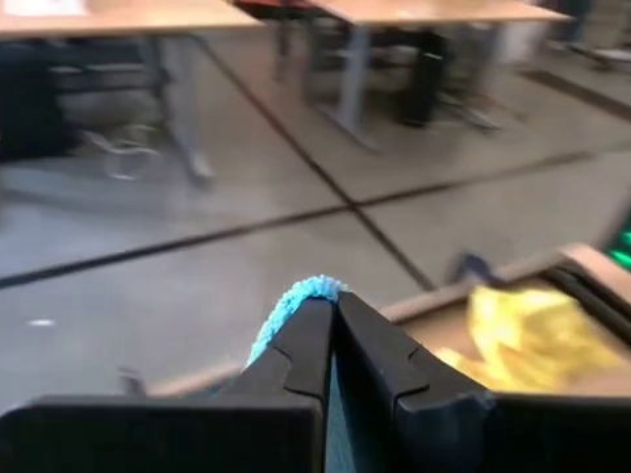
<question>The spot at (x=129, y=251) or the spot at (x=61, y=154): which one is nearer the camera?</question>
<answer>the spot at (x=129, y=251)</answer>
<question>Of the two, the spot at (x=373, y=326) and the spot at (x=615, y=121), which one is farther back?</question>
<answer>the spot at (x=615, y=121)</answer>
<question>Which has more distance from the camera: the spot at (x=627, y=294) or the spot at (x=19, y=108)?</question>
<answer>the spot at (x=19, y=108)</answer>
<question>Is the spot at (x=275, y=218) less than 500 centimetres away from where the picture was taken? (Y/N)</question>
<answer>Y</answer>
